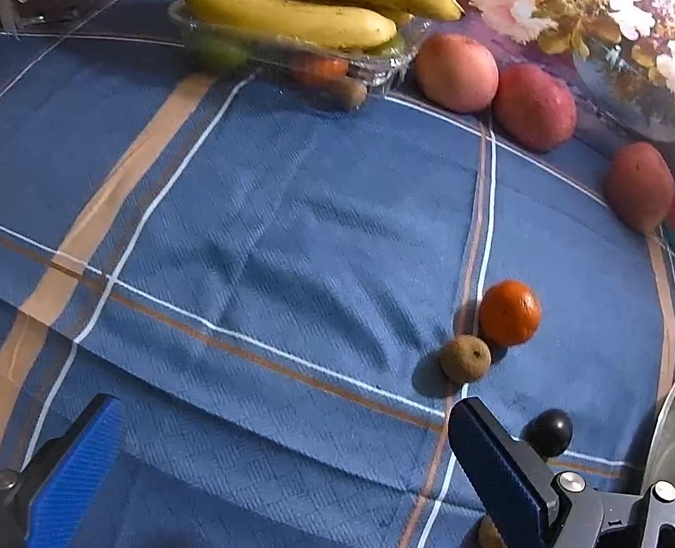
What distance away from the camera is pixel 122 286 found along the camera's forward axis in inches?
7.17

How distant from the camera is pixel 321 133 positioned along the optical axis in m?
0.255

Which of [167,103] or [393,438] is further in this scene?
[167,103]

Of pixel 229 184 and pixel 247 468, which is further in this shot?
pixel 229 184

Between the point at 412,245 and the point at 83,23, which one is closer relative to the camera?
the point at 412,245

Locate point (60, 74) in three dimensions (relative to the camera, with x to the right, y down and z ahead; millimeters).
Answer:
(-241, -184, 249)

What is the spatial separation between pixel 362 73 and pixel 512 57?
0.171 metres

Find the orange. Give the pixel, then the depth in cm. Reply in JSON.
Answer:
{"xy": [508, 313], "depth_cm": 19.4}

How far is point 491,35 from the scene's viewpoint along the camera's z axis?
11.48 inches

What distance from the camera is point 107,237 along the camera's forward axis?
192 millimetres

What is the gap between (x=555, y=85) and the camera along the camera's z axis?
0.871ft

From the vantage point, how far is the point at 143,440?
0.500ft

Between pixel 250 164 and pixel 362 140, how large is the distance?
0.081m

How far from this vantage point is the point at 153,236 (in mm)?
198

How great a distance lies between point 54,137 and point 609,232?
1.485ft

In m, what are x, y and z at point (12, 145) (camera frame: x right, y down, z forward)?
(-0.243, -0.102, 0.208)

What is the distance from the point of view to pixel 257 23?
0.220m

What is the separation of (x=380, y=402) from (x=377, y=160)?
155 millimetres
